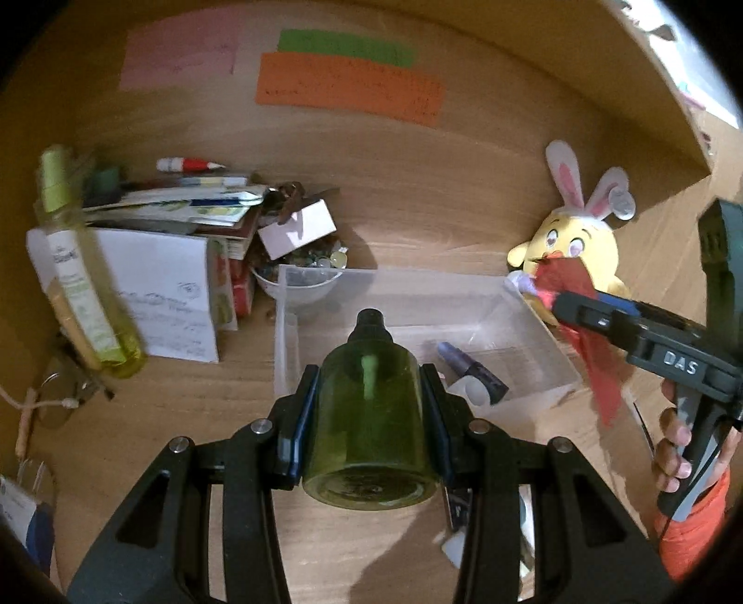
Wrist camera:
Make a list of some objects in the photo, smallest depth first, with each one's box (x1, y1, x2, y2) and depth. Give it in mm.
- white paper card: [91, 229, 219, 362], 179 mm
- orange sticky note: [255, 52, 444, 126], 224 mm
- red white pen: [156, 157, 226, 172], 235 mm
- white paper card: [258, 200, 336, 260], 269 mm
- dark marker: [437, 341, 508, 405], 270 mm
- white bowl: [251, 267, 342, 305], 272 mm
- yellow plush toy: [507, 140, 636, 324], 312 mm
- clear plastic bin: [274, 266, 581, 430], 351 mm

